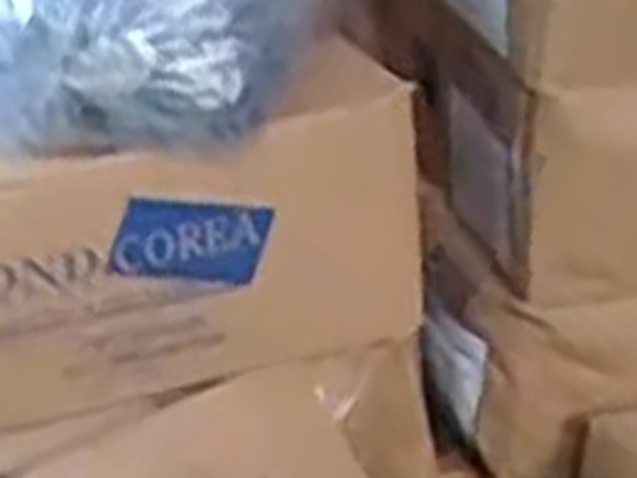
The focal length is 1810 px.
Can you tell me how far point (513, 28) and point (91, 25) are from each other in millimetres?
278

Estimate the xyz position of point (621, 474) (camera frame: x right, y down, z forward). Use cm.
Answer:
(16.7, 13.1, 104.2)

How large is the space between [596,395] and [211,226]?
0.281 metres

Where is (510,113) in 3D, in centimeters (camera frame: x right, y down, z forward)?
(10.7, -7.1, 104.0)

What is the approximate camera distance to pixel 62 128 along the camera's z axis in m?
0.915

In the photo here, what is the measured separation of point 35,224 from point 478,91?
318 millimetres

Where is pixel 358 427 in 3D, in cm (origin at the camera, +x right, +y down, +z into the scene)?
(2.2, 10.8, 105.6)

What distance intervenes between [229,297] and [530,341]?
211 mm

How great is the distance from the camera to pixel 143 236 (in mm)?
930

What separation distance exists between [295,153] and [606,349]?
9.47 inches

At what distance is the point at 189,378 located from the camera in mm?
974

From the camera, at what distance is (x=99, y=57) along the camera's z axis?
2.916 ft

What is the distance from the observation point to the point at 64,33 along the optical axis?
887 mm

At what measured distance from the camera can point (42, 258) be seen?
91.3 centimetres

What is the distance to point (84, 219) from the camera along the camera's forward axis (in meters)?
0.912

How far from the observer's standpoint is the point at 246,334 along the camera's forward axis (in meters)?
0.974

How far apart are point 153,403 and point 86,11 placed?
215 millimetres

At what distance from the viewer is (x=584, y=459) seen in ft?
3.565
